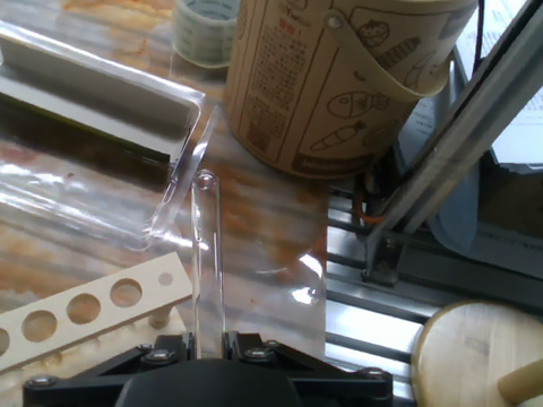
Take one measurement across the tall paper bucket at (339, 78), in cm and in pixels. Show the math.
Real size: about 20.6 cm
Opposite edges: (225, 89), (439, 89)
Size in pixels = 439 - 225 = 214 px
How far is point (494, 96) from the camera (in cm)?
33.6
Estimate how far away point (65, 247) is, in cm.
45.2
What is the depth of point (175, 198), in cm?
49.9
